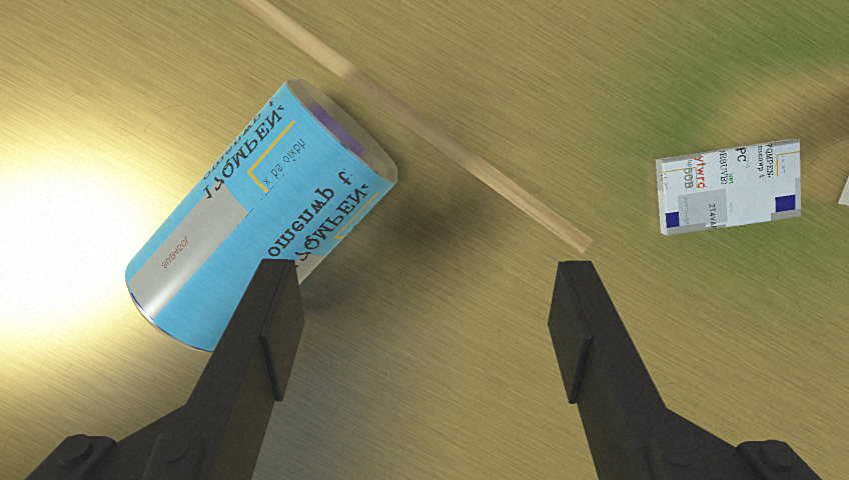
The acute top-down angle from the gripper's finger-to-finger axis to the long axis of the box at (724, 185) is 9 degrees.
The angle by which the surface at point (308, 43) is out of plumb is 90 degrees.
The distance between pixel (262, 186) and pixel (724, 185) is 0.221 m.
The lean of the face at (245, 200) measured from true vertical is 79 degrees.
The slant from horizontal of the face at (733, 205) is 0 degrees.
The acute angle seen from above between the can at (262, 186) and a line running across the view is 46 degrees.
